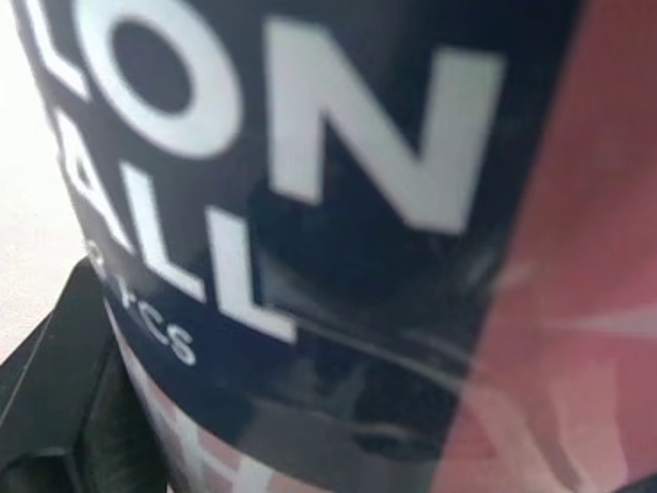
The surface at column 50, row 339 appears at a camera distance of 0.067 meters.
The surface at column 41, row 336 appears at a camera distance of 0.068 meters.
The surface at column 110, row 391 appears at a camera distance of 0.064 meters.
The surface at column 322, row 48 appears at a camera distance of 0.038 meters.
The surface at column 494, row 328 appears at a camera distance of 0.050 meters.
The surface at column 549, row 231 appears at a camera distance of 0.044 meters.
